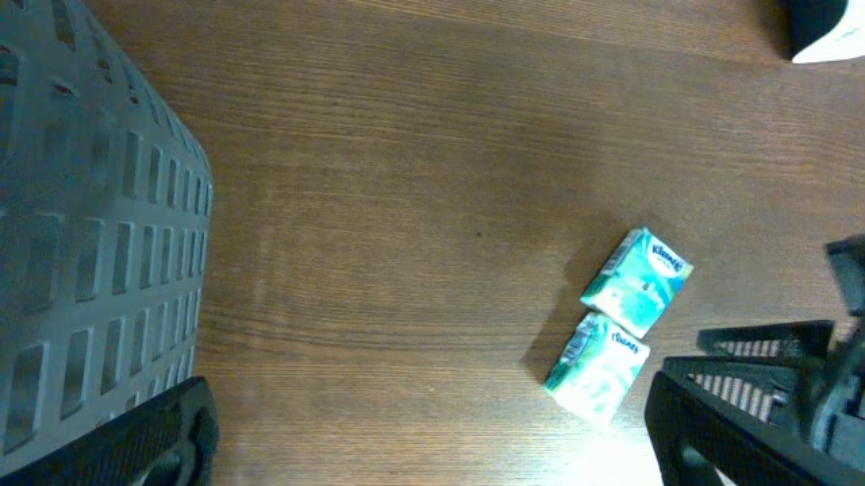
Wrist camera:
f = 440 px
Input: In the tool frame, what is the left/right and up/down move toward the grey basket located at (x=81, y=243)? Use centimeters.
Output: About 11.1 cm left and 1.2 cm up.
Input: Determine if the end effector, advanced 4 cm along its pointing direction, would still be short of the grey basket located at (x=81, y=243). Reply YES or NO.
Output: YES
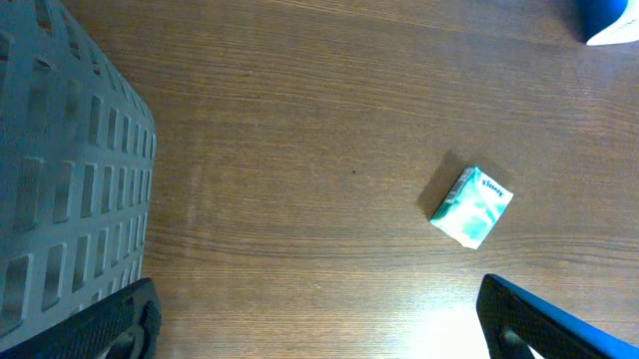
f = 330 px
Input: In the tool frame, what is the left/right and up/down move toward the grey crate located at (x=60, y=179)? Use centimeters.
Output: About 11.1 cm left and 1.2 cm up.
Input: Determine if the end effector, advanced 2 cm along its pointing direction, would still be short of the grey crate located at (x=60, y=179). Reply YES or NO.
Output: YES
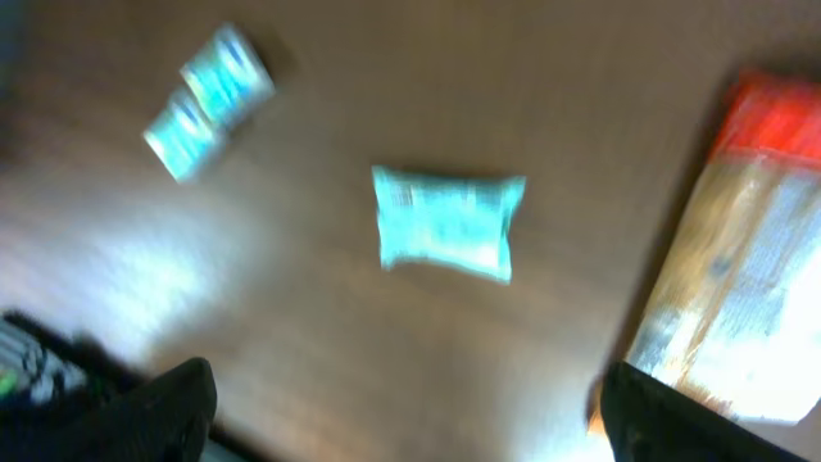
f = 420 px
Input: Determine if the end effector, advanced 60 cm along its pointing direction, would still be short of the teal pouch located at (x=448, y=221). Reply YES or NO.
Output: NO
